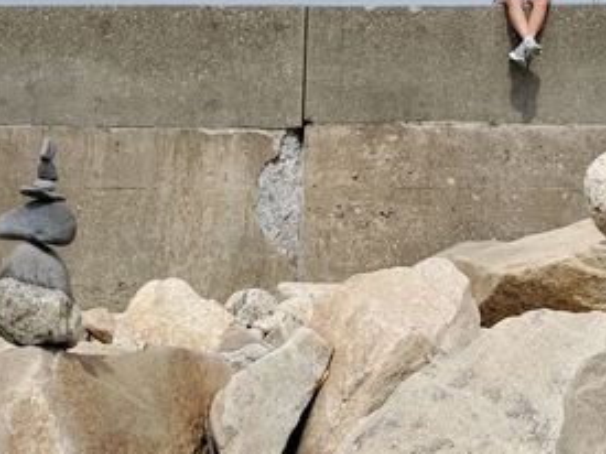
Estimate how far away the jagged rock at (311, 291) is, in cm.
577.3
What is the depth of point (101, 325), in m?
5.324
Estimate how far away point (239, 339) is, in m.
4.898
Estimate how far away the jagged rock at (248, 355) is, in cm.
466.4
